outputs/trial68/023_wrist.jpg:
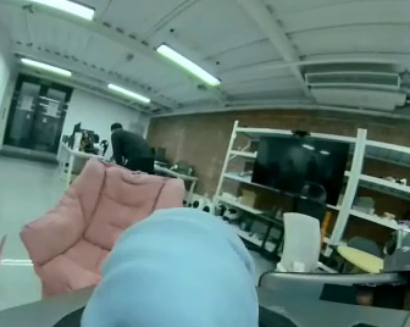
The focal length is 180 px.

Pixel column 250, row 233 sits 2.8 m from the camera.
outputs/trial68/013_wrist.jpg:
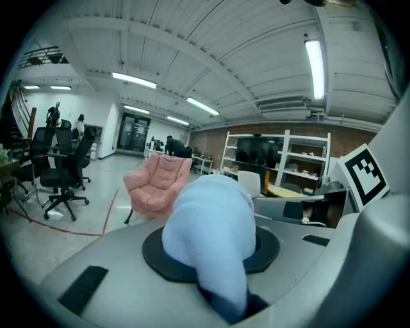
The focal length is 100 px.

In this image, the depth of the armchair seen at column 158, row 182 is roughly 1.2 m.
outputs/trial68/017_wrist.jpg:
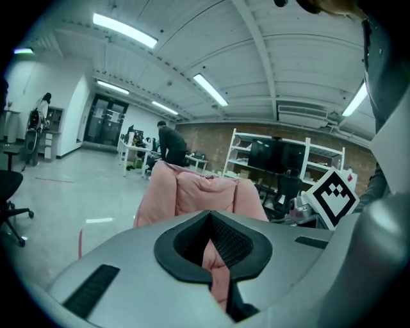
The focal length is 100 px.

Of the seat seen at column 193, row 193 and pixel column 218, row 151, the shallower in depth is the seat seen at column 193, row 193.
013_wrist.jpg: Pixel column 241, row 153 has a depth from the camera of 2.7 m.
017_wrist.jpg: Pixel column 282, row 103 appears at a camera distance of 1.9 m.
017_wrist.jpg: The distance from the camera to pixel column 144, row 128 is 4.4 m.
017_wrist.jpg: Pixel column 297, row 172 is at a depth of 1.3 m.
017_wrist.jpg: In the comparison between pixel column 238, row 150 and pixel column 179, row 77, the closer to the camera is pixel column 179, row 77.
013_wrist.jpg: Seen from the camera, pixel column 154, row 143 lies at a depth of 3.2 m.
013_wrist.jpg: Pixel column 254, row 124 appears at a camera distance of 3.3 m.
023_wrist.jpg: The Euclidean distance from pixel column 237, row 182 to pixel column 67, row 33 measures 4.4 m.
